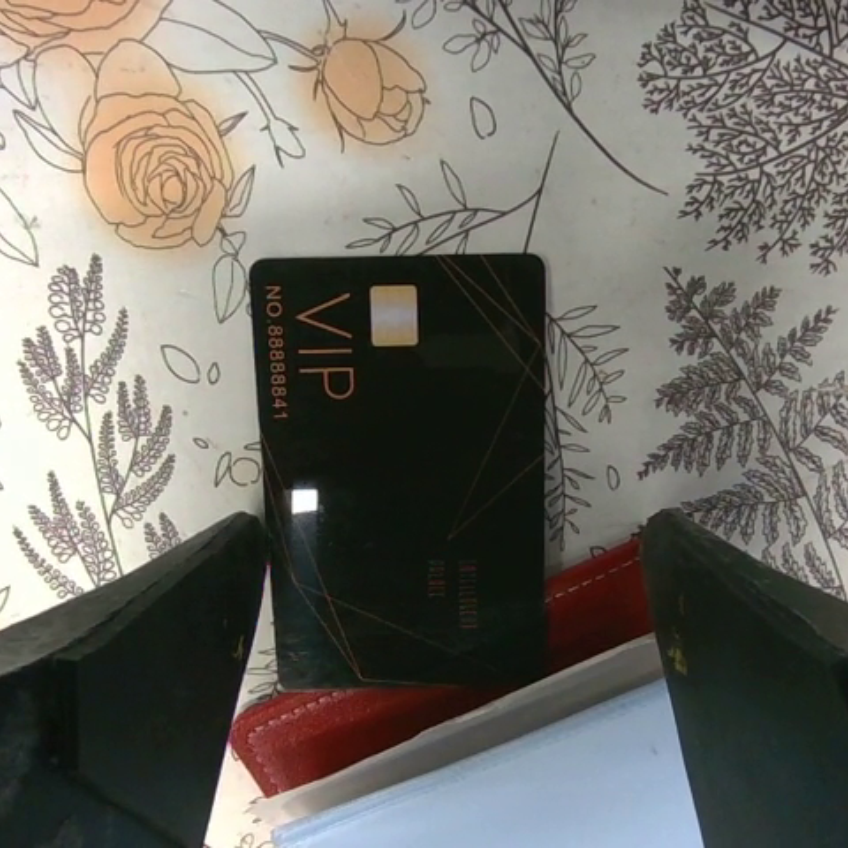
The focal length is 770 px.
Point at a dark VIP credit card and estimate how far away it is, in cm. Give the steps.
Location: (400, 336)
Opposite edges: (397, 259), (406, 684)
Size in pixels = √((406 − 397)² + (684 − 259)²) = 425 px
True size ≈ 8.6 cm
Depth = focal length × true size / size in pixels = 770 × 8.6 / 425 = 15.6 cm
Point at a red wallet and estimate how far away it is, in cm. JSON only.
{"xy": [306, 734], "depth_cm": 16.0}
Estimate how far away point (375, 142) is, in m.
0.134
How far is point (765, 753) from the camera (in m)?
0.090
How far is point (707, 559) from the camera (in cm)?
11.2
